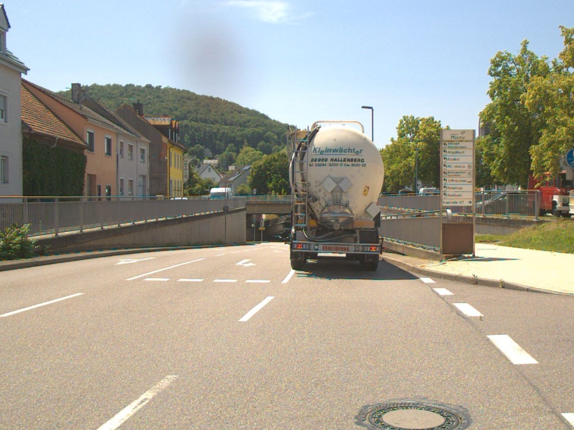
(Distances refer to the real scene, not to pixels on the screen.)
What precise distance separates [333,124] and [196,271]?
17.5 feet

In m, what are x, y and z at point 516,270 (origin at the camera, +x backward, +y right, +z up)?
(-15.59, 5.39, -1.25)

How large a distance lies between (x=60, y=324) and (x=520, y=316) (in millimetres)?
6104

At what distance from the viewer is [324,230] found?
19673 mm

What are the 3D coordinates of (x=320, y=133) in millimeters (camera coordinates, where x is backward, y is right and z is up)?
(-17264, 845, 1987)

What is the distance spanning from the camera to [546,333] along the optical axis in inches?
307

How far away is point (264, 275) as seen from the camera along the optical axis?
17064 mm

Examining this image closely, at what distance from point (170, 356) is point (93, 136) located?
4528 cm

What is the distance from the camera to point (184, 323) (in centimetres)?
893

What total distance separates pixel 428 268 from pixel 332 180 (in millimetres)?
3747

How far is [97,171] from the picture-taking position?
50503 mm

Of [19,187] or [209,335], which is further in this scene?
[19,187]

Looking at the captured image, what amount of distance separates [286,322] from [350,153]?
873 centimetres

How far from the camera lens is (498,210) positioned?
33065mm

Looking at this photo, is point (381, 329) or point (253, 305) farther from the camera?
point (253, 305)

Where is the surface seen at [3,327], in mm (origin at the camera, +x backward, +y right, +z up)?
(-8812, -3555, -1347)

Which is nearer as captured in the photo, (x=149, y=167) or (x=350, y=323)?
(x=350, y=323)

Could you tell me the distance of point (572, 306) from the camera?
10.1 meters

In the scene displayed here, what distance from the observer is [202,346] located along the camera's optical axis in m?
7.39

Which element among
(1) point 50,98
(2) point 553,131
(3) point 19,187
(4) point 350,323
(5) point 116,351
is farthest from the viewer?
(1) point 50,98

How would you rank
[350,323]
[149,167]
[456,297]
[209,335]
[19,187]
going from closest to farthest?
[209,335] → [350,323] → [456,297] → [19,187] → [149,167]

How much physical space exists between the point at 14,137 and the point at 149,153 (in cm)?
3368

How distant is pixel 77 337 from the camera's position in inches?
318
